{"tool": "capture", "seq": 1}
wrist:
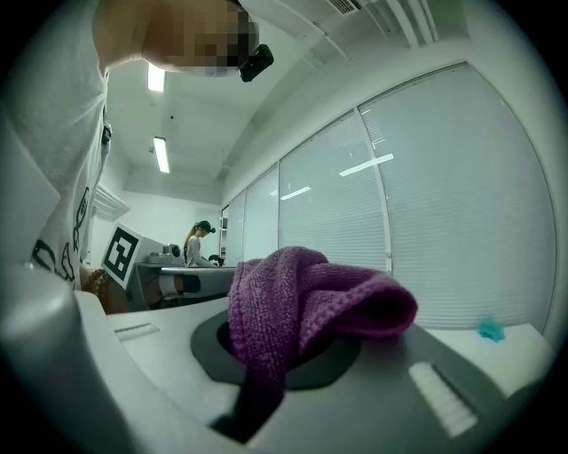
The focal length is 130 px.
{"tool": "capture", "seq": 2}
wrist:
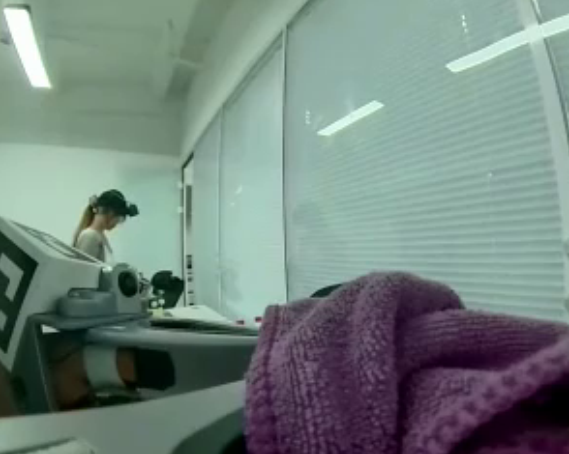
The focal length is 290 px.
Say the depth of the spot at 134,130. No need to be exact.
407 cm

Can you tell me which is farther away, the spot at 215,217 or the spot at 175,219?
the spot at 175,219

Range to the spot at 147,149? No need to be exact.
415 cm

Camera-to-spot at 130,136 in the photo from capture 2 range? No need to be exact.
405 cm

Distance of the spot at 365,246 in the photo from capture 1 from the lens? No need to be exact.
82 cm

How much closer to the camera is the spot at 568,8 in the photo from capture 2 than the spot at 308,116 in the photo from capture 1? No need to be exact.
106 cm

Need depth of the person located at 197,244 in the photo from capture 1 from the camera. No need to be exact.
158 cm

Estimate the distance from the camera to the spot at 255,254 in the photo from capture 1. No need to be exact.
206 cm

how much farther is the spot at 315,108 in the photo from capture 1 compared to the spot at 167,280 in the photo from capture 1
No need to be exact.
118 cm

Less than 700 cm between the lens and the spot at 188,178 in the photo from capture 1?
yes

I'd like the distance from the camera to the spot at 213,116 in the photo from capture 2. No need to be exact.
273 cm

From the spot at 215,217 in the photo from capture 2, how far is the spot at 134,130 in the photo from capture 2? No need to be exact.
256 cm

